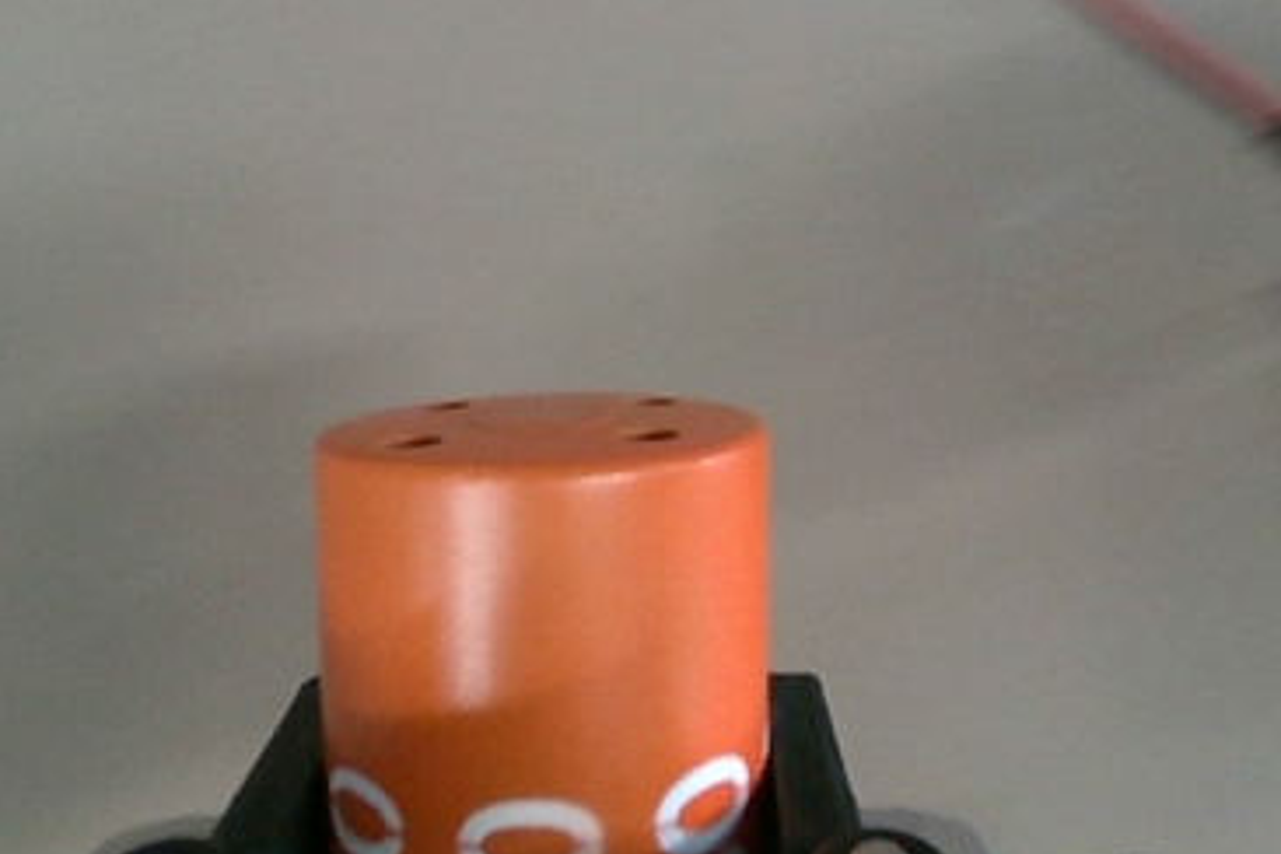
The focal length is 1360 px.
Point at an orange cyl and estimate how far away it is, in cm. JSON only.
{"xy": [540, 561], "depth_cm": 11.7}
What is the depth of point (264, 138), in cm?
27.4
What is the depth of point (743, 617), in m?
0.129
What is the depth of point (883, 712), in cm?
33.3
